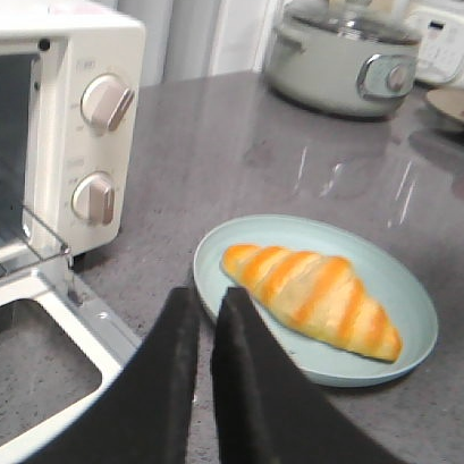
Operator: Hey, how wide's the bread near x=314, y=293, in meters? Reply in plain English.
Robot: For the bread near x=314, y=293, the width is 0.067 m.
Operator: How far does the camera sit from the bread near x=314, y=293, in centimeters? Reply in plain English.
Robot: The range from the camera to the bread near x=314, y=293 is 42.8 cm.
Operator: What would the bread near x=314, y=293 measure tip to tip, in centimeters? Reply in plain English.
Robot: Physically, the bread near x=314, y=293 is about 14.5 cm in length.
